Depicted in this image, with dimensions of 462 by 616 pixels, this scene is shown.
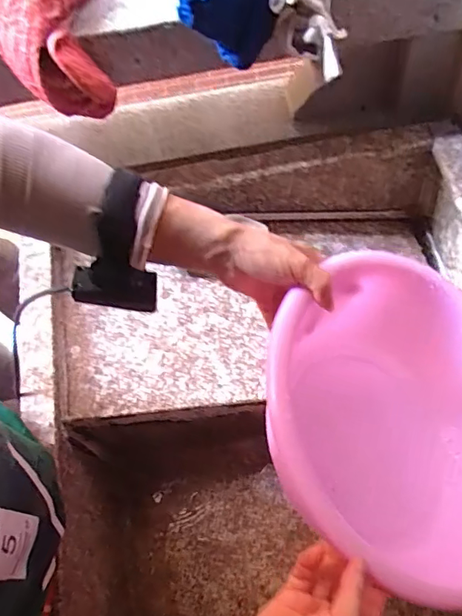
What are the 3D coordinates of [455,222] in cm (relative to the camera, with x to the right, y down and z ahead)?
(33.1, -11.4, 69.9)

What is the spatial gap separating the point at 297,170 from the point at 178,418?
0.37 metres

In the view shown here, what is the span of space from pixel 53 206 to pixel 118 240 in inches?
1.94

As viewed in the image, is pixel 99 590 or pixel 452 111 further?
pixel 452 111

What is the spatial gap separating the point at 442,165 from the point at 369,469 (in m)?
0.41

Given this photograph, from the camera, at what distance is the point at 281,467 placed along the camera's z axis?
0.42 metres

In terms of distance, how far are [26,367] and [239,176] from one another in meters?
0.37

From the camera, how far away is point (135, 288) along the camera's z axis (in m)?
0.42

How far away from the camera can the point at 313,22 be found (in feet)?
1.75

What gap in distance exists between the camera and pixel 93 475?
590 millimetres

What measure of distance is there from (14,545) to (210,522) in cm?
39.4

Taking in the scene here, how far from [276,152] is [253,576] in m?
0.58

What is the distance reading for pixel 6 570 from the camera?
27.2cm

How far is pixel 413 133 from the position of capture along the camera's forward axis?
693mm

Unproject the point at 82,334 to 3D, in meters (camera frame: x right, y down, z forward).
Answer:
(-0.183, 0.044, 0.617)

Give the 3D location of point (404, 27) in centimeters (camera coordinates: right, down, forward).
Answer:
(20.0, -29.6, 59.8)

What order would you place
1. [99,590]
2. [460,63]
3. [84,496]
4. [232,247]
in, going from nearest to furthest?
[232,247] < [99,590] < [84,496] < [460,63]

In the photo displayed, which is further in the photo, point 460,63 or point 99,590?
point 460,63

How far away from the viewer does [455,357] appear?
50.7cm

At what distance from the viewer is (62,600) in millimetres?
411

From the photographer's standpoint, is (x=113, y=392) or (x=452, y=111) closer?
(x=113, y=392)

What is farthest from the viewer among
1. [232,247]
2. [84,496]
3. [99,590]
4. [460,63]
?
[460,63]

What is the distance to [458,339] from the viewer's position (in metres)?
0.50
